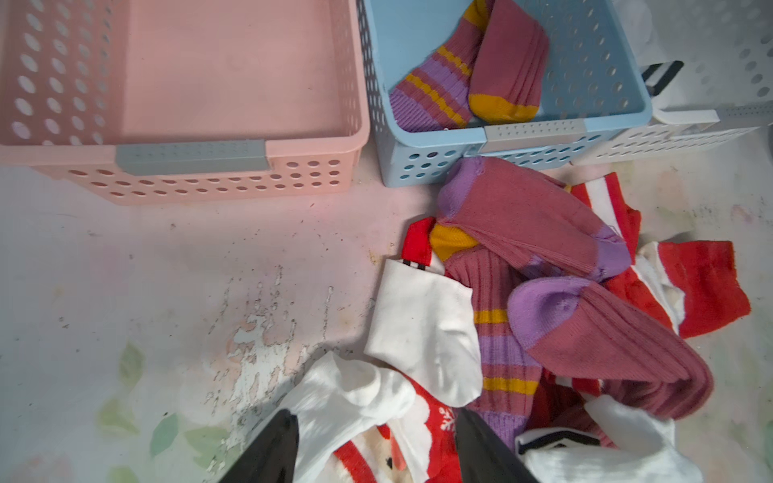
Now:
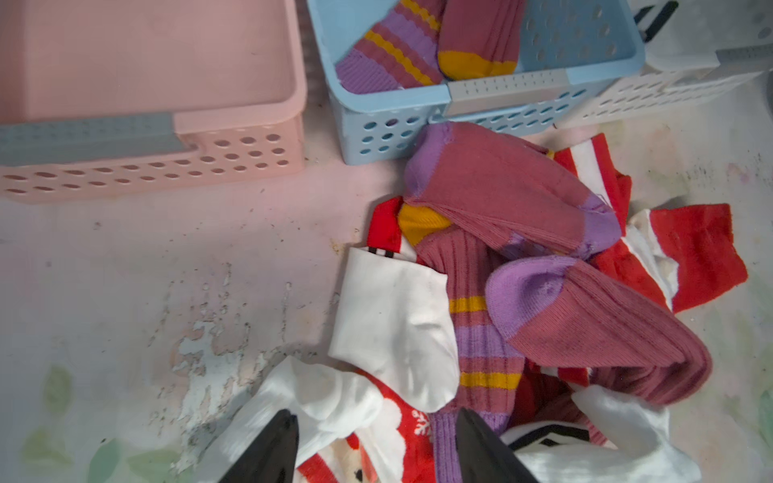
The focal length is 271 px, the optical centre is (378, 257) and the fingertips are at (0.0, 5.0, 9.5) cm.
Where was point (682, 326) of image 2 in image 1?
[685, 346]
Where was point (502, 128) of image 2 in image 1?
[524, 162]
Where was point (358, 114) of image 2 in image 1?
[407, 148]
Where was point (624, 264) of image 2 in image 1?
[634, 289]
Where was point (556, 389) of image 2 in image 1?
[570, 400]
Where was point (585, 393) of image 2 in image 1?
[597, 402]
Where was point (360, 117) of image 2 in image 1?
[408, 150]
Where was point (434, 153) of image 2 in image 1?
[467, 183]
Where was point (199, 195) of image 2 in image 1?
[259, 205]
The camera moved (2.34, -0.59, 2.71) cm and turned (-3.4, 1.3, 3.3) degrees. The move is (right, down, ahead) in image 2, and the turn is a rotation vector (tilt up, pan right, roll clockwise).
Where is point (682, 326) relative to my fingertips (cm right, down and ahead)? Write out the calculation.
Same point in image 1: (685, 346)
Lens distortion: small, but non-square pixels can throw off triangulation
Depth by eye ~ 16.0 cm
Right of the camera ~ 18.1 cm
Down from the camera ~ 3.8 cm
From the fingertips = (right, down, depth) - fingertips = (18.1, 3.8, 16.0) - (0.0, 5.0, 9.5) = (18.1, -1.2, 6.5) cm
Between the fingers? no
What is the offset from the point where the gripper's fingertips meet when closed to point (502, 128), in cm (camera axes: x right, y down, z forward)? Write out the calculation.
Same point in image 1: (524, 162)
Lens distortion: small, but non-square pixels can throw off triangulation
Depth by eye ~ 22.3 cm
Right of the camera ~ 10.3 cm
Down from the camera ~ -10.0 cm
From the fingertips = (right, down, depth) - fingertips = (10.3, -10.0, 22.3) - (0.0, 5.0, 9.5) = (10.3, -15.0, 12.8) cm
Between the fingers? no
